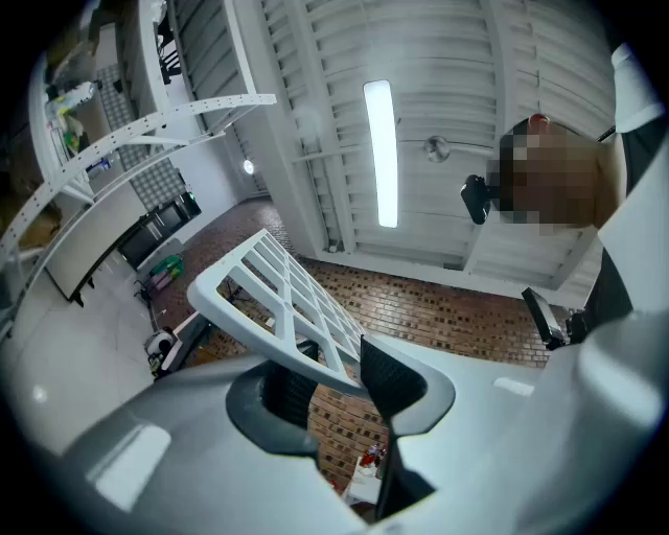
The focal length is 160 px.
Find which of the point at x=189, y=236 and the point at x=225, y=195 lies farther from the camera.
It would be the point at x=225, y=195.
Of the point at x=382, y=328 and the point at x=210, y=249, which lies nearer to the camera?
The point at x=382, y=328 sits closer.
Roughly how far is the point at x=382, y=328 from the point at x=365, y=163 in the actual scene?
Just about 1.64 m.
